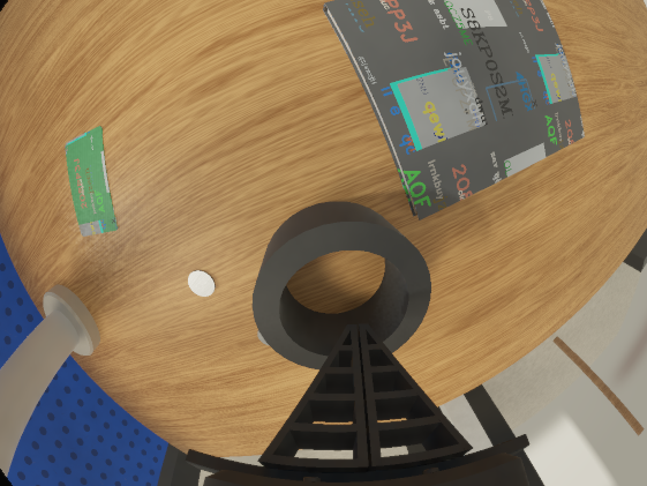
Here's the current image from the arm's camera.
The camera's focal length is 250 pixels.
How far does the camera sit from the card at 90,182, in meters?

0.138 m or so.

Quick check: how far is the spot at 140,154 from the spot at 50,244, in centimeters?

Close to 17.0 cm.

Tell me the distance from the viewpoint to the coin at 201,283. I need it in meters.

About 0.176 m from the camera.

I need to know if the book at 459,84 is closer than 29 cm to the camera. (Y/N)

Y.

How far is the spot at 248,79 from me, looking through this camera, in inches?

That's 5.1 in.

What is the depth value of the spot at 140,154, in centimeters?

I'd say 13.8 cm.

